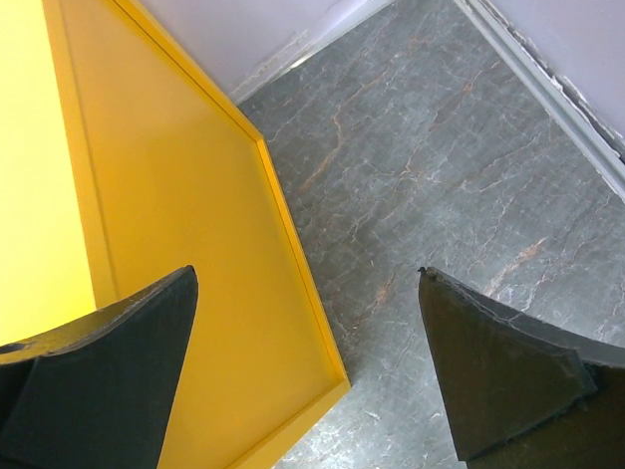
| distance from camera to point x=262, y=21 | 48.5 cm |
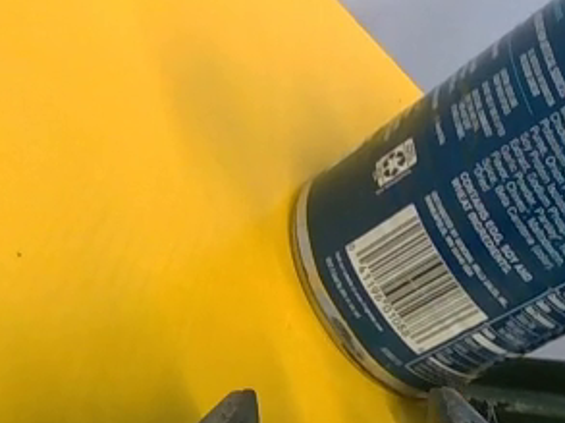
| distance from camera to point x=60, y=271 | 16.4 cm |
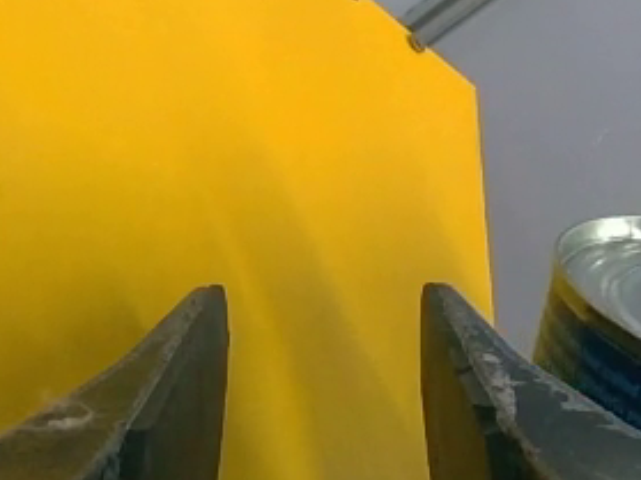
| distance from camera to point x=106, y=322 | 18.1 cm |
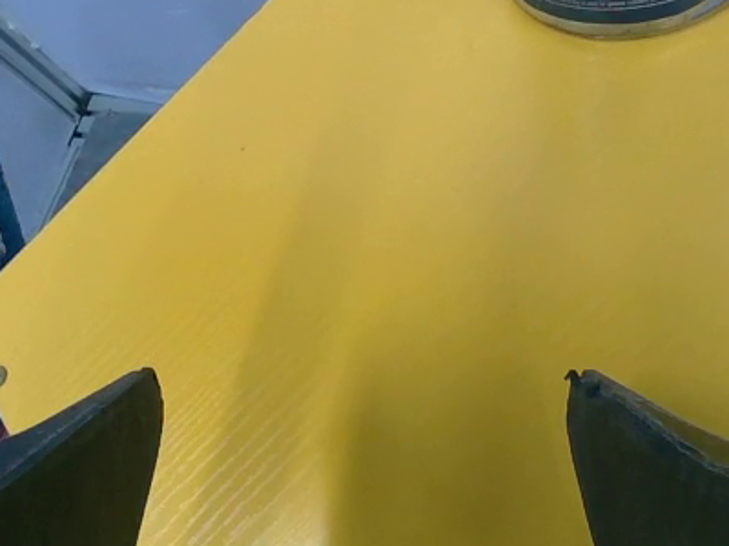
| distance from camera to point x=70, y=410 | 11.9 cm |
